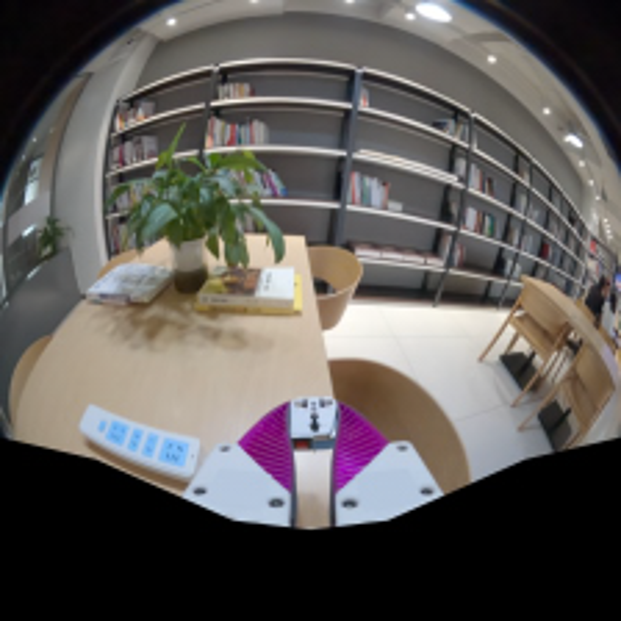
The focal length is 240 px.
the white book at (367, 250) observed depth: 1886 millimetres
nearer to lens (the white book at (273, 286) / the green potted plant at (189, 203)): The green potted plant
